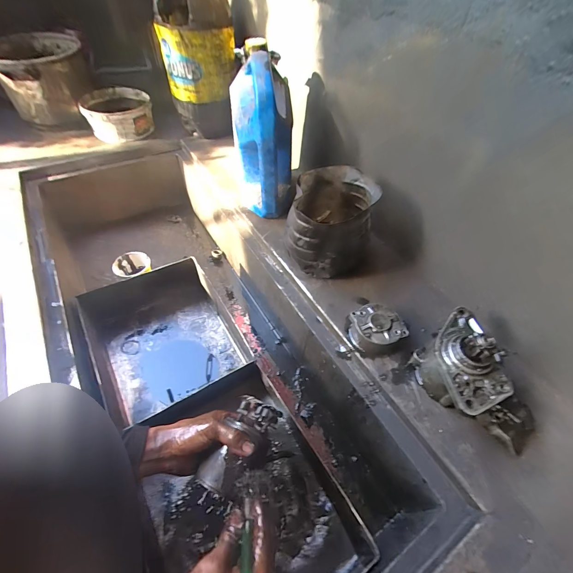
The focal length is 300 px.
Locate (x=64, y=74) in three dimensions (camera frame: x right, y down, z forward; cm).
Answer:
(-62.2, -59.5, 83.9)

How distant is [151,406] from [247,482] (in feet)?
1.10

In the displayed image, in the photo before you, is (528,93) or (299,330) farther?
(299,330)

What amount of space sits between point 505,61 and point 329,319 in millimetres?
440

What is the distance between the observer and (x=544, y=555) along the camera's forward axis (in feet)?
1.17

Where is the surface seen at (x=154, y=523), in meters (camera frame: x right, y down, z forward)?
(-0.213, 0.382, 0.483)

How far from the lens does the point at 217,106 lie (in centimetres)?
83.8

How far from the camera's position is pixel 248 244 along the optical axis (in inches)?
28.42

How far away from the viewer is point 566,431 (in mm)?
434

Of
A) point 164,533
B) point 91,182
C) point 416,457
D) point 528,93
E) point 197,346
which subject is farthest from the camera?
point 91,182

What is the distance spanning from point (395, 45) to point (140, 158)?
78.2 centimetres

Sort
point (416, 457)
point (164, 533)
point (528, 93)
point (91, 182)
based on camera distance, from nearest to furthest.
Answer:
point (528, 93)
point (416, 457)
point (164, 533)
point (91, 182)

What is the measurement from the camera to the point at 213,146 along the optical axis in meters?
0.96

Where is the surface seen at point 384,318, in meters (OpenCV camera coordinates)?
(0.168, 0.055, 0.509)

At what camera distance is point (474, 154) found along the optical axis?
1.507 ft

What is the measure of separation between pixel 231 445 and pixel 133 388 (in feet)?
1.20

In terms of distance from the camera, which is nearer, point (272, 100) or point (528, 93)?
point (528, 93)

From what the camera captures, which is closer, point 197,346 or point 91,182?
point 197,346

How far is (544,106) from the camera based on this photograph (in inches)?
14.25

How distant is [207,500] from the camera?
0.51m

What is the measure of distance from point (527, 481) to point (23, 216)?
108.4 cm

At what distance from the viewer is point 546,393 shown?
47.0cm

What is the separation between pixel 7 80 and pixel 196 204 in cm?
55.9
